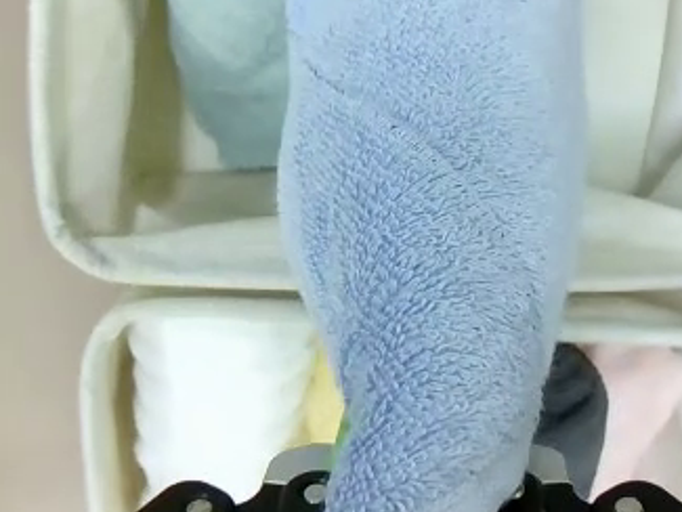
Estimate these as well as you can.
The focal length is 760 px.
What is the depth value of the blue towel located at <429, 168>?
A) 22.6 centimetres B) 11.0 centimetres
B
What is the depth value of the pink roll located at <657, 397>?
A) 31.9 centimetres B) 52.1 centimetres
A
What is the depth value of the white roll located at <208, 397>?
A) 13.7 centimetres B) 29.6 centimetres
B
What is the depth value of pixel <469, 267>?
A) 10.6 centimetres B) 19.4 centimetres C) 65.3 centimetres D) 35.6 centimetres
A
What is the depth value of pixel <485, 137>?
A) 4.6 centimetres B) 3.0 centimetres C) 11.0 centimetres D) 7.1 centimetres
C
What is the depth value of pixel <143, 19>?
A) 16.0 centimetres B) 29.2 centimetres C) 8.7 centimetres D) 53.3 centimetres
B
